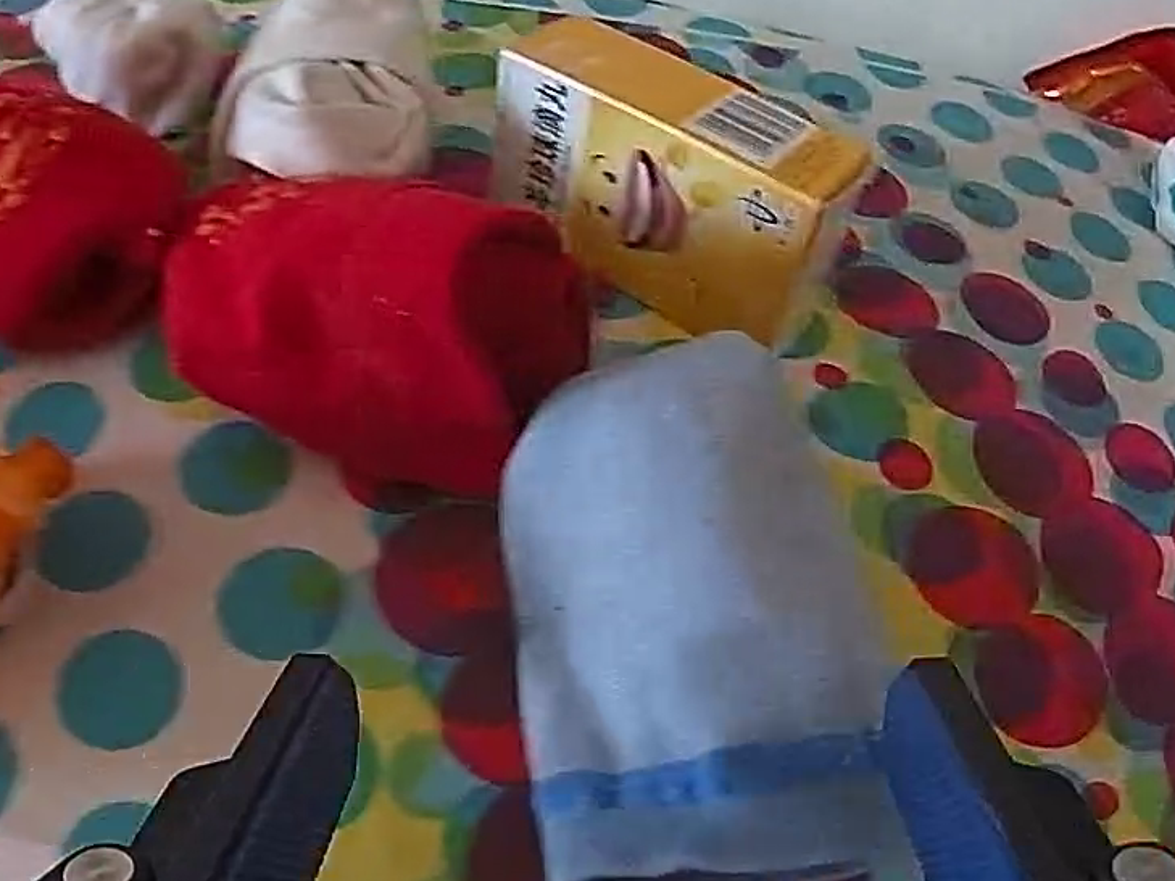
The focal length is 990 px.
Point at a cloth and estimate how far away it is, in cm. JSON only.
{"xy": [394, 324], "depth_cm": 15.8}
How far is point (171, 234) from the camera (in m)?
0.190
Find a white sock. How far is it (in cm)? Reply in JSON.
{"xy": [321, 92], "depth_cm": 20.3}
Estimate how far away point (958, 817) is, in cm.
9.0
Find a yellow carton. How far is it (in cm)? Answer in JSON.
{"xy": [689, 186], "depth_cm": 21.1}
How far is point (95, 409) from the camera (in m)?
0.197
